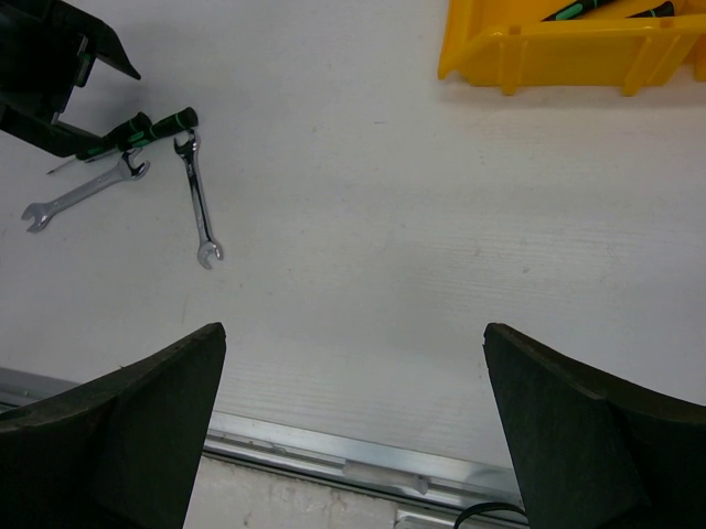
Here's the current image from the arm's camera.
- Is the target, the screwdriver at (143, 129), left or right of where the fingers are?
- Left
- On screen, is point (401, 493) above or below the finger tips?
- Below
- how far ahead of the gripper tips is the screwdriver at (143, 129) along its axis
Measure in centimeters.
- 32.4 centimeters
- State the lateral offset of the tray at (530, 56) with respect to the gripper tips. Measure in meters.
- 0.127 meters to the right
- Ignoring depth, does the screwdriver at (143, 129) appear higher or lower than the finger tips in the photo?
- Higher
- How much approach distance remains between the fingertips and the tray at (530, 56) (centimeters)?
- 23.4 centimeters
